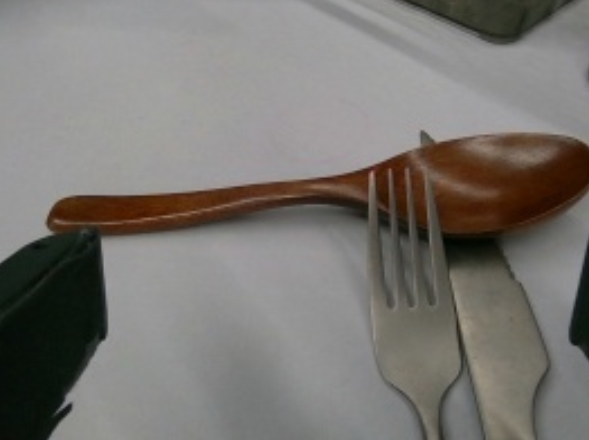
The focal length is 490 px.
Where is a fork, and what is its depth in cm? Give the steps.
Pixel: (419, 358)
Opposite edges: (374, 328), (454, 318)
Size in pixels = sqrt((454 - 374)^2 + (328 - 318)^2) = 81 px
True size: about 2.3 cm
Distance = focal length * true size / size in pixels = 490 * 2.3 / 81 = 13.9 cm
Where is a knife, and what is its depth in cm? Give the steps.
Pixel: (504, 349)
Opposite edges: (466, 363), (543, 345)
Size in pixels = sqrt((543 - 466)^2 + (363 - 345)^2) = 79 px
True size: about 2.1 cm
Distance = focal length * true size / size in pixels = 490 * 2.1 / 79 = 13.0 cm
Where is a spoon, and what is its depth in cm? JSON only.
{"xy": [506, 178], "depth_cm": 14.5}
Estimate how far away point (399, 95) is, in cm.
20.5
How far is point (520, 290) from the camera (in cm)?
14.1
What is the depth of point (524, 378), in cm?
12.5
